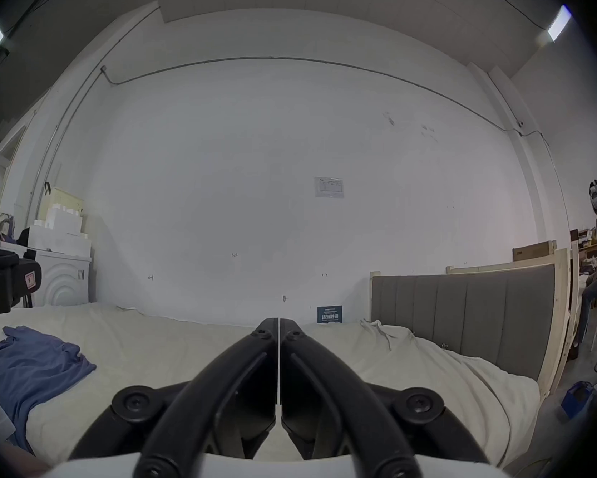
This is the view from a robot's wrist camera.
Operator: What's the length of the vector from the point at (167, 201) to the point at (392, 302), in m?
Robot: 1.64
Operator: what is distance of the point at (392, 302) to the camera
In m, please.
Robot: 1.00
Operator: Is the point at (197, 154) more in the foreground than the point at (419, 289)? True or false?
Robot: false
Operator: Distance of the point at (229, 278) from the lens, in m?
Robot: 1.28
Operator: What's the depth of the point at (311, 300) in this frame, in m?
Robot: 1.33
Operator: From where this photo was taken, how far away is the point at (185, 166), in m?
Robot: 1.36
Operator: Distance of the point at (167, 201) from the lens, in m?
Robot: 1.30
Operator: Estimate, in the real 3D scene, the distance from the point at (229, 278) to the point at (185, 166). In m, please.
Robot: 0.94
